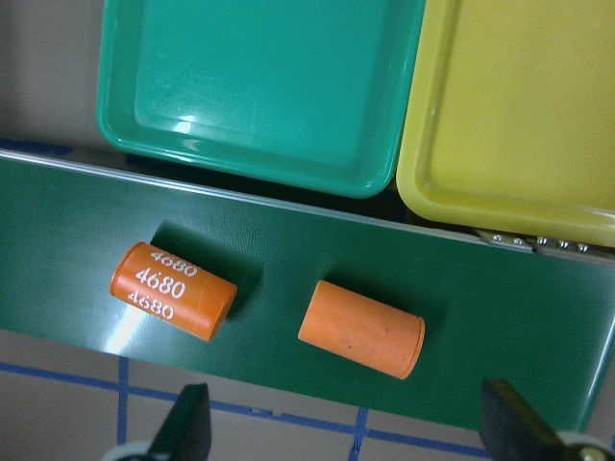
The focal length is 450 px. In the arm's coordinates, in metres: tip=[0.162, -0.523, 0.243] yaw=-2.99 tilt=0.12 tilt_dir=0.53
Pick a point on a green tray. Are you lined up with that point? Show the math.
Green tray: pixel (284, 91)
Spot straight below the gripper: (352, 270)
Error right in the image ≈ -0.055 m
Error up in the image ≈ 0.140 m
Image right, in the arm's axes = (cos(yaw), sin(yaw)) = (cos(-2.99), sin(-2.99)) = (-0.989, -0.151)
Image up, in the arm's axes = (-sin(yaw), cos(yaw)) = (0.151, -0.989)
Move = error right × image right + error up × image up = -0.055 × (-0.989, -0.151) + 0.140 × (0.151, -0.989) = (0.076, -0.130) m
Goal = tip + move = (0.162, -0.523) + (0.076, -0.130) = (0.238, -0.653) m
Distance to move = √(0.076² + (-0.130)²) = 0.151 m
Lined up (within 0.02 m)? 0.151 ≥ 0.02, so no
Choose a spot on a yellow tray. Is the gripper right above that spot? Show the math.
Yellow tray: pixel (509, 139)
Spot straight below the gripper: (352, 270)
Error right in the image ≈ 0.127 m
Error up in the image ≈ 0.096 m
Image right, in the arm's axes = (cos(yaw), sin(yaw)) = (cos(-2.99), sin(-2.99)) = (-0.989, -0.151)
Image up, in the arm's axes = (-sin(yaw), cos(yaw)) = (0.151, -0.989)
Move = error right × image right + error up × image up = 0.127 × (-0.989, -0.151) + 0.096 × (0.151, -0.989) = (-0.111, -0.114) m
Goal = tip + move = (0.162, -0.523) + (-0.111, -0.114) = (0.051, -0.637) m
Distance to move = √((-0.111)² + (-0.114)²) = 0.159 m
Lined up (within 0.02 m)? 0.159 ≥ 0.02, so no
